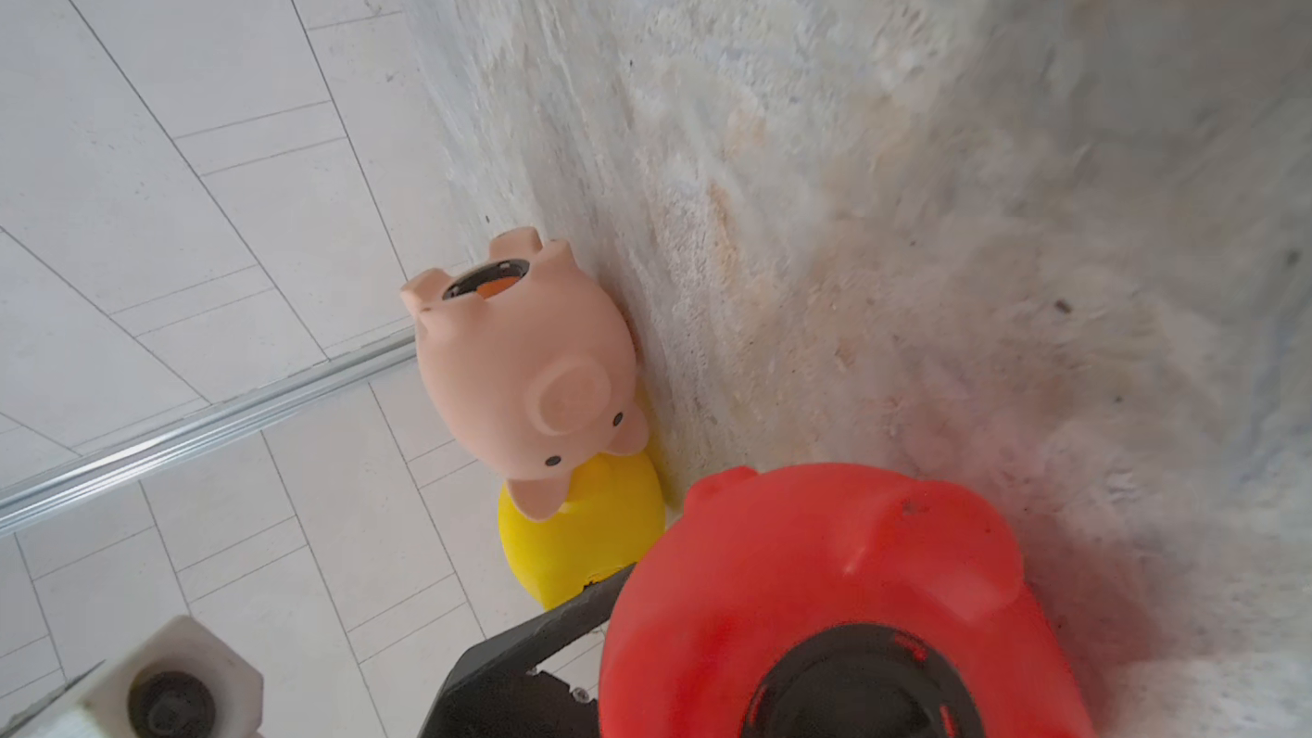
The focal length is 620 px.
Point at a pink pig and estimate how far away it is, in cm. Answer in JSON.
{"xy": [527, 350], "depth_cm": 27.6}
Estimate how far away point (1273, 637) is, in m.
0.105
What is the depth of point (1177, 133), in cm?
8.7
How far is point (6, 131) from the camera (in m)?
0.442
